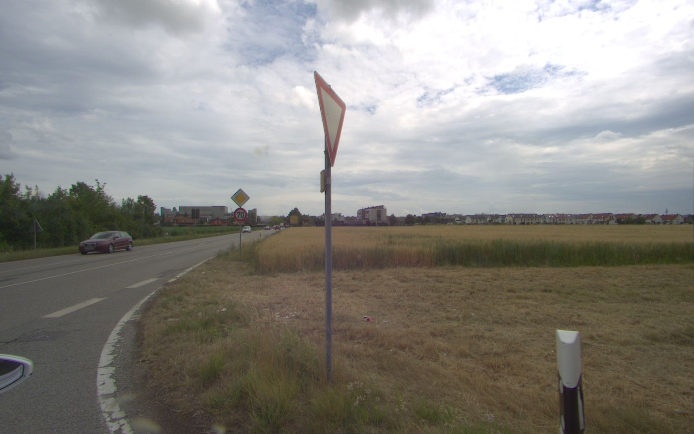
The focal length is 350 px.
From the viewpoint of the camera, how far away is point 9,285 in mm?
9769

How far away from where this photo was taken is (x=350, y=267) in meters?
12.7

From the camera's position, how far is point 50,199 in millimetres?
34493

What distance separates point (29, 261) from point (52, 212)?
19585 millimetres

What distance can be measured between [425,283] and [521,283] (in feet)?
9.16

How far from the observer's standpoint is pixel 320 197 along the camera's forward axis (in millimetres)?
3271

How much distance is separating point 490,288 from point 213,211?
38.3 ft

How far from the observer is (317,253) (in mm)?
13166

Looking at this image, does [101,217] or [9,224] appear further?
[101,217]

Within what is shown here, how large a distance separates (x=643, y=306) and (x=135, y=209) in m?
58.9

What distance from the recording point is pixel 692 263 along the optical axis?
15.1 meters

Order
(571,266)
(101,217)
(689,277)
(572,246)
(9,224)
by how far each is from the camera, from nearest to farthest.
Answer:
1. (689,277)
2. (571,266)
3. (572,246)
4. (9,224)
5. (101,217)

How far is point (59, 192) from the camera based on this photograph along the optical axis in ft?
125

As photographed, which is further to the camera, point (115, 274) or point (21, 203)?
point (21, 203)

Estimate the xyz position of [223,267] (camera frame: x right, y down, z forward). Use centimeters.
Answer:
(-438, 151, 1258)

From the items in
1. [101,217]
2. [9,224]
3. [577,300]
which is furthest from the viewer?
[101,217]

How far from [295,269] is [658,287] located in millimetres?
10645

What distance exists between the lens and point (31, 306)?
678 centimetres

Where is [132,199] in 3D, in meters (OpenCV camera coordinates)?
(-31.98, -3.40, 52.74)

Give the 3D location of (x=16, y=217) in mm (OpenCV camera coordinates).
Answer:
(-27133, -443, 29135)

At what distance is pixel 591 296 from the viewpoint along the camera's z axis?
27.2 ft

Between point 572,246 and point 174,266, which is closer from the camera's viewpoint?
point 174,266

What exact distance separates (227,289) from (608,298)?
8.91 meters
